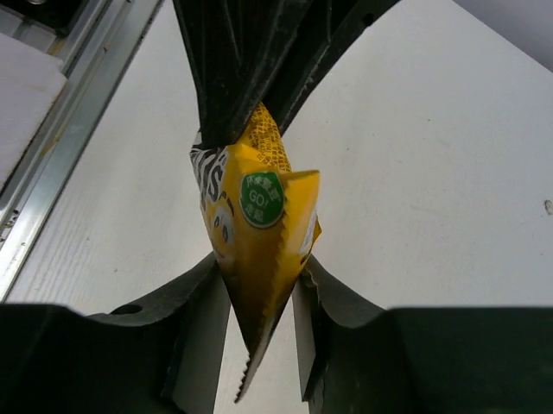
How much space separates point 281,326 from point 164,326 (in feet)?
1.04

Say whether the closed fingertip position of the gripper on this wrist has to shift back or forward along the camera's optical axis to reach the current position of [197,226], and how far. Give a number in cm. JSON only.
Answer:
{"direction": "forward", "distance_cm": 19.7}

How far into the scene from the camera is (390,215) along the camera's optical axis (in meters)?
0.44

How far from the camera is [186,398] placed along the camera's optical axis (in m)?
0.08

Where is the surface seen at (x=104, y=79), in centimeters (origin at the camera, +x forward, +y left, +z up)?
(34.2, 17.5, 13.5)

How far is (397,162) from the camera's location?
0.46m

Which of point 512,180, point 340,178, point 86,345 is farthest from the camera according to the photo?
point 512,180

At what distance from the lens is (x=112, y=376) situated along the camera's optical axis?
4.9 centimetres

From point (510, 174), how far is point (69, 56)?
2.031 feet

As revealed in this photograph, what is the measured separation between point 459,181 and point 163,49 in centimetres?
42.9

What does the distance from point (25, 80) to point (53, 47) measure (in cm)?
4.6

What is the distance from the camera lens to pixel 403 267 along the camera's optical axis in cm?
43.0

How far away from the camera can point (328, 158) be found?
0.42 metres

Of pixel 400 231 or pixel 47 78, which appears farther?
pixel 400 231

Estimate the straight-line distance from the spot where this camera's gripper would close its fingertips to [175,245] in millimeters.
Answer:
209

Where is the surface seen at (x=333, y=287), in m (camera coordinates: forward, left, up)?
(0.093, -0.015, -0.021)

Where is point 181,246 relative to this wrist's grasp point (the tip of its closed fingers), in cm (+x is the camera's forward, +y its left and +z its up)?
(18.8, 8.8, -1.7)

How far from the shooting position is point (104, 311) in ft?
1.00

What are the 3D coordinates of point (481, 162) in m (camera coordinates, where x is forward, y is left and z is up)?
(0.513, -0.314, 0.076)

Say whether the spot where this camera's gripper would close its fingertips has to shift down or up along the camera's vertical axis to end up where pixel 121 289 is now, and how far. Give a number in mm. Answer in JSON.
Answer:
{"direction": "down", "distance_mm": 55}

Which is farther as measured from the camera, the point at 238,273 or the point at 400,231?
the point at 400,231

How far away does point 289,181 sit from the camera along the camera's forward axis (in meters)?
0.09

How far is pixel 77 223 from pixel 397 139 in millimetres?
397

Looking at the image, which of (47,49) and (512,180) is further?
(512,180)

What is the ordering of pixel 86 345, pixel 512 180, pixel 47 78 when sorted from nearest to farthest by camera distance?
1. pixel 86 345
2. pixel 47 78
3. pixel 512 180

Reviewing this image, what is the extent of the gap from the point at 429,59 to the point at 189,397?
573mm

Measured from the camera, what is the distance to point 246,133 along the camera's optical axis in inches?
4.53
